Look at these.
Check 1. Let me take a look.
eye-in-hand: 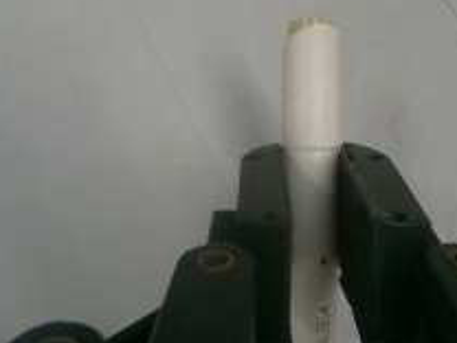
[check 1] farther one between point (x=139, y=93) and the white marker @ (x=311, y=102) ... Point (x=139, y=93).
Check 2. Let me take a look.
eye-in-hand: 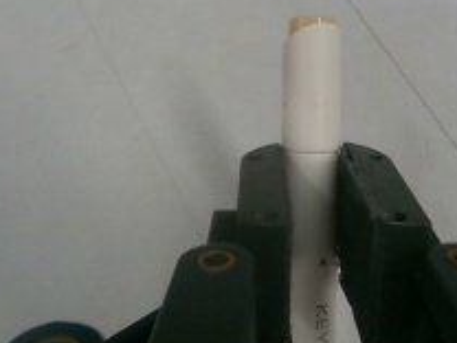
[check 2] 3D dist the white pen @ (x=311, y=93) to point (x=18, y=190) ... 0.11 m.
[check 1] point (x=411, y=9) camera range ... 0.15 m.
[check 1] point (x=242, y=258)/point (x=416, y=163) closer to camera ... Point (x=242, y=258).
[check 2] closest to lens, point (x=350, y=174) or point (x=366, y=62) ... Point (x=350, y=174).
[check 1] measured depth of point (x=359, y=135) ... 0.14 m.
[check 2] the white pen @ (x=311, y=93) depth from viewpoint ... 0.09 m.
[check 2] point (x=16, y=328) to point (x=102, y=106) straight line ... 0.07 m.
